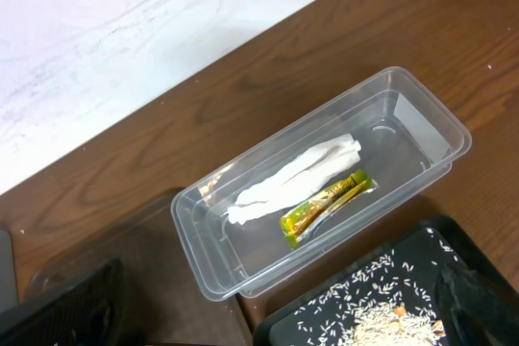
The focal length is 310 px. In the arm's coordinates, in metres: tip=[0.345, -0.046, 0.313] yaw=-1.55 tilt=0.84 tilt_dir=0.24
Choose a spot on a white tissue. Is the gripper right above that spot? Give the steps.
White tissue: pixel (329, 158)
Where the gripper would land: (340, 296)
Error right in the image: about 0.000 m
Error up in the image: about 0.171 m
Image right, in the arm's axes = (cos(yaw), sin(yaw)) = (cos(-1.55), sin(-1.55)) = (0.021, -1.000)
Image up, in the arm's axes = (-sin(yaw), cos(yaw)) = (1.000, 0.021)
Move = error right * image right + error up * image up = 0.000 * (0.021, -1.000) + 0.171 * (1.000, 0.021) = (0.171, 0.004) m
New position = tip + move = (0.345, -0.046) + (0.171, 0.004) = (0.516, -0.042) m
Distance to move = sqrt(0.171^2 + 0.004^2) = 0.171 m
Lined up (within 0.02 m)? 0.171 >= 0.02, so no
